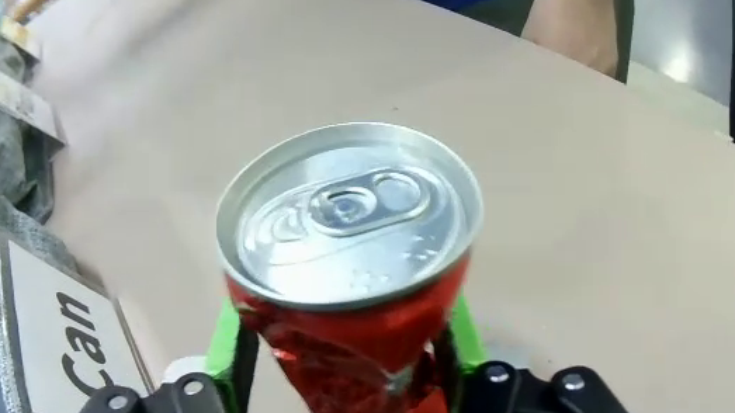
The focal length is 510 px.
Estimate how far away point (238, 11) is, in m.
0.477
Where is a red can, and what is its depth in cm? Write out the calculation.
Location: (349, 225)
Edges: (227, 281), (448, 314)
Size in the image = sqrt((448 - 227)^2 + (314 - 281)^2) = 223 px
Actual size: about 4.0 cm
Depth = focal length * actual size / size in the image = 510 * 4.0 / 223 = 9.1 cm
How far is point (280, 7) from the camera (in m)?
0.451
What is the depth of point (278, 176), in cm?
10.6
